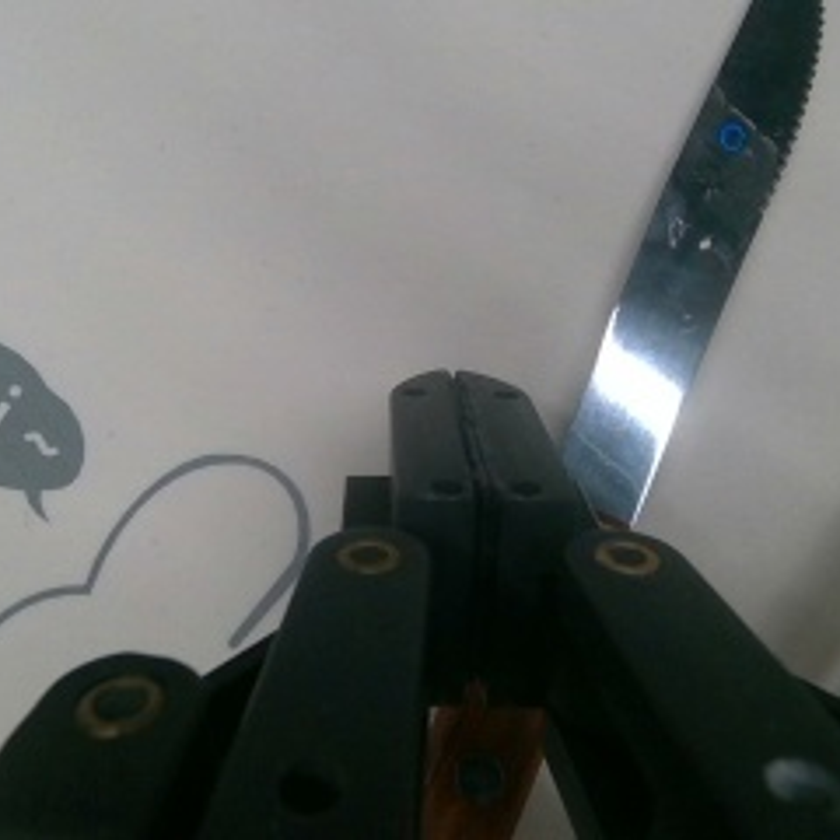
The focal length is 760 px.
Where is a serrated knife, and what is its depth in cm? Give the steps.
Position in the image: (680, 264)
Endpoints: (649, 230), (739, 268)
Size in the image = sqrt((739 - 649)^2 + (268 - 230)^2) = 98 px
Real size: about 1.4 cm
Distance from the camera = focal length * real size / size in the image = 760 * 1.4 / 98 = 10.9 cm
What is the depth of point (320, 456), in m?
0.111
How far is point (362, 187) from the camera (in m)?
0.119
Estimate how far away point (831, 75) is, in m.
0.118
